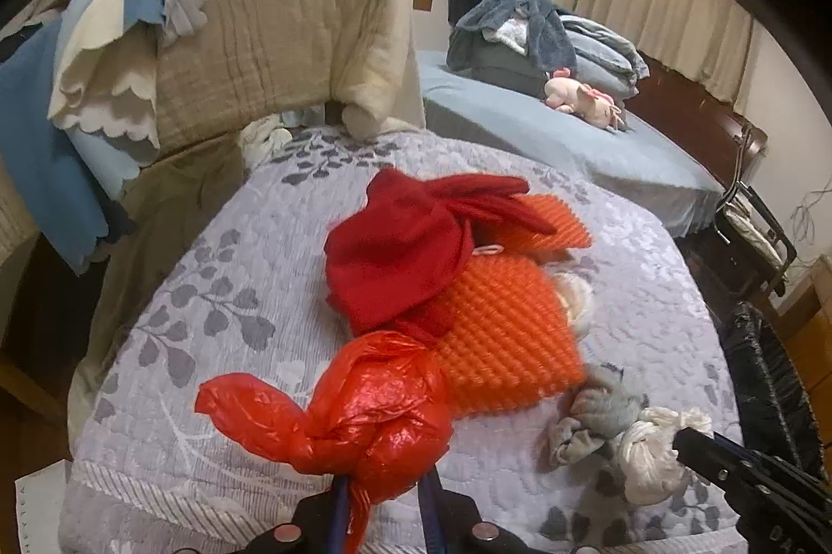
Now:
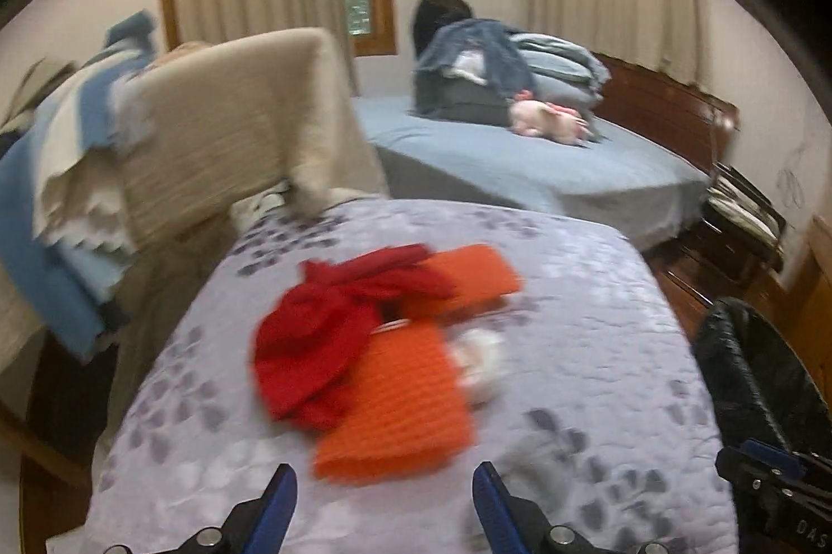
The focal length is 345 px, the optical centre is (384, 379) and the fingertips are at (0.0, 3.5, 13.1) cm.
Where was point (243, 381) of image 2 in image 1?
[294, 293]
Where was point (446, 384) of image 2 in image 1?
[556, 319]
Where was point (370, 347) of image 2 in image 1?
[467, 268]
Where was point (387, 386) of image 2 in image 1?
[491, 311]
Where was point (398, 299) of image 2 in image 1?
[495, 226]
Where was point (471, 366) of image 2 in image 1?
[573, 307]
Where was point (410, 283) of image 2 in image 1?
[510, 210]
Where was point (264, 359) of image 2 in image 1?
[350, 262]
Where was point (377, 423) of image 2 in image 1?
[488, 348]
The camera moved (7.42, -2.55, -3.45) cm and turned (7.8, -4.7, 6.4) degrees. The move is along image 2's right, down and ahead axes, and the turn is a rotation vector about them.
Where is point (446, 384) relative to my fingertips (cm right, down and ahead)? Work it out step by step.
Same point in image 1: (556, 319)
Lens distortion: too large to triangulate
Estimated depth: about 21.5 cm
Right of the camera = (x - centre x) * depth / focal length = (446 - 384) * 21.5 / 345 = 3.9 cm
Down from the camera = (y - centre y) * depth / focal length = (384 - 379) * 21.5 / 345 = 0.3 cm
From the fingertips = (right, down, depth) - fingertips = (3.9, 0.3, 21.5) - (0.0, 3.5, 13.1) = (3.9, -3.2, 8.4) cm
Between the fingers? no
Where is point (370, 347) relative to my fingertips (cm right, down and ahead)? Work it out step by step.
Same point in image 1: (467, 268)
Lens distortion: small
Without the rotation = (467, 268) rotated by (-7.8, 4.7, -6.4) degrees = (484, 306)
Shift in x = 484 - 370 = 114 px
Pixels from centre = 484 - 384 = 100 px
Depth = (focal length * move right - pixels from centre * move ahead) / shift = (345 * 7.42 - 100 * (-3.45)) / 114 = (2559.9 - (-345)) / 114 = 2904.9 / 114 = 25.5 cm
Right of the camera = (x - centre x) * depth / focal length = (370 - 384) * 25.5 / 345 = -1.0 cm
Down from the camera = (y - centre y) * depth / focal length = (347 - 379) * 25.5 / 345 = -2.4 cm
From the fingertips = (right, down, depth) - fingertips = (-1.0, -2.4, 25.5) - (0.0, 3.5, 13.1) = (-1.0, -5.9, 12.4) cm
Between the fingers? no
